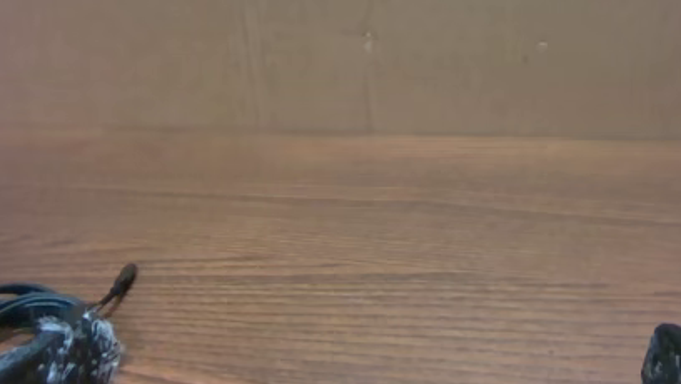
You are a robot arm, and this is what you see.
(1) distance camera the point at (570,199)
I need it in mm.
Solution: Seen from the camera, the point at (570,199) lies at a depth of 481 millimetres.
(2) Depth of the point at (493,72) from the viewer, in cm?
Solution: Looking through the camera, the point at (493,72) is about 58 centimetres away.
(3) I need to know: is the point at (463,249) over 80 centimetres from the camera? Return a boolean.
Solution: false
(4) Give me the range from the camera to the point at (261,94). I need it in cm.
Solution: The depth of the point at (261,94) is 68 centimetres.
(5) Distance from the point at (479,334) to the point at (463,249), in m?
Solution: A straight line from the point at (463,249) to the point at (479,334) would be 0.09 metres long.
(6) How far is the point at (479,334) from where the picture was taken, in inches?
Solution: In camera coordinates, the point at (479,334) has a depth of 14 inches.
